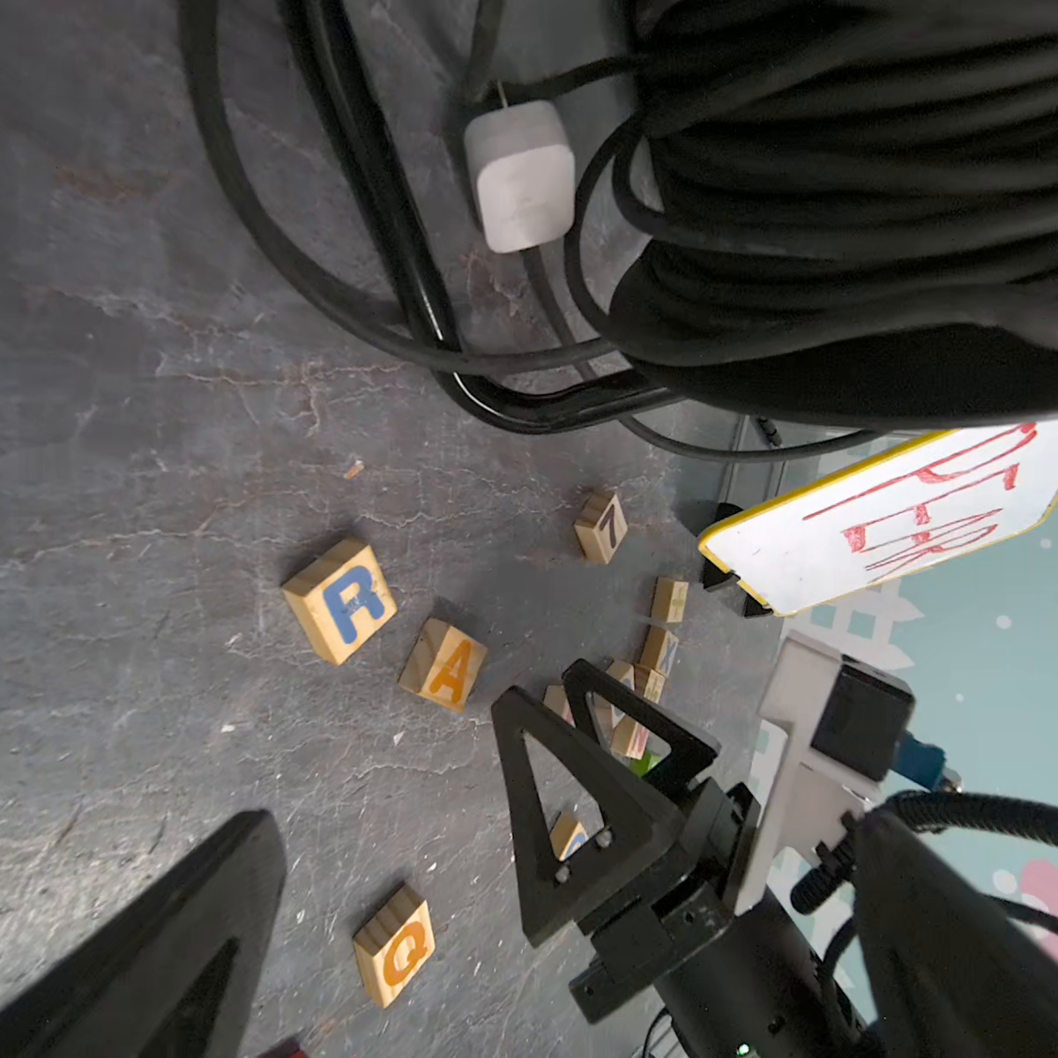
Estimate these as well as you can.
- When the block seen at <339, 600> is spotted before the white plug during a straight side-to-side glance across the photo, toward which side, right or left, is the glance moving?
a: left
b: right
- b
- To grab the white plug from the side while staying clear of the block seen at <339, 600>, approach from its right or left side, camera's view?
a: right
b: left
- a
